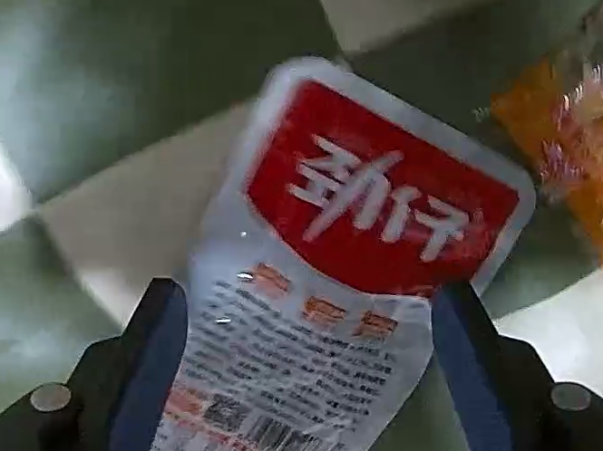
[request] Does the width of the red label located at x=384, y=213 exceed 0.7 inches?
[reply] yes
